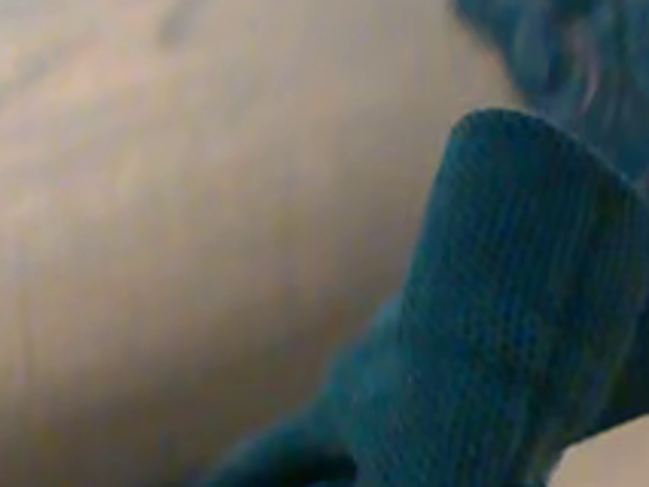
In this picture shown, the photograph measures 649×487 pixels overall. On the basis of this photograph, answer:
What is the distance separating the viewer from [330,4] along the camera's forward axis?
22.47 inches

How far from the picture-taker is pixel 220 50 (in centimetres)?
57.5

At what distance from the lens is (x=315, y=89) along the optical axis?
54.8cm

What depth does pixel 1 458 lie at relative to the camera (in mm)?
503

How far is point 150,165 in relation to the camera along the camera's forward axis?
0.553m

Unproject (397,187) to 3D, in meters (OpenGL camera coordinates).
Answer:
(0.039, 0.030, -0.511)

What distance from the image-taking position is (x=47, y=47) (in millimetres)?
607

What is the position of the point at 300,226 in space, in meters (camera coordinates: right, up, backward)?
(-0.011, 0.010, -0.515)

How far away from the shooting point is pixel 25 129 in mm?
585

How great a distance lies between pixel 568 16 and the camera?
0.506m

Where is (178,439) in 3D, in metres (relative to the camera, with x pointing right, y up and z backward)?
(-0.066, -0.090, -0.484)

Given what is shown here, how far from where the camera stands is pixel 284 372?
485mm
